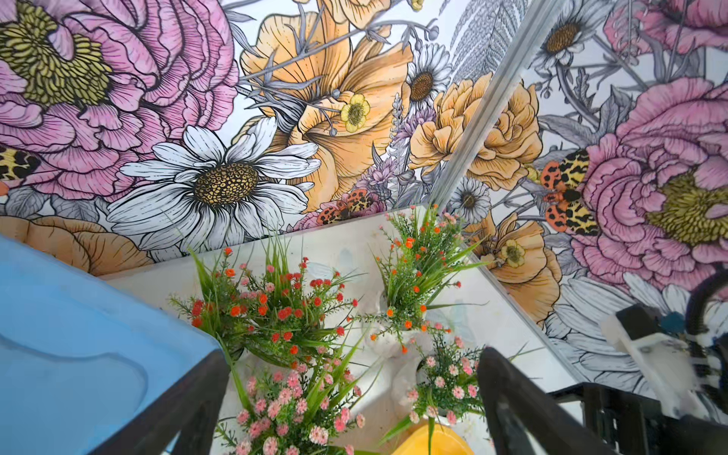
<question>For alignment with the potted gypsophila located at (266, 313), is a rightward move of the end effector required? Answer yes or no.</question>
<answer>no</answer>
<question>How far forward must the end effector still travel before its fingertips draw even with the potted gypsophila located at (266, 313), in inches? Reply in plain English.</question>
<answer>Estimated 5.7 inches.</answer>
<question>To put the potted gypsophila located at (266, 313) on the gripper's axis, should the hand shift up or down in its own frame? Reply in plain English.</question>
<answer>It's down in the gripper's frame.</answer>
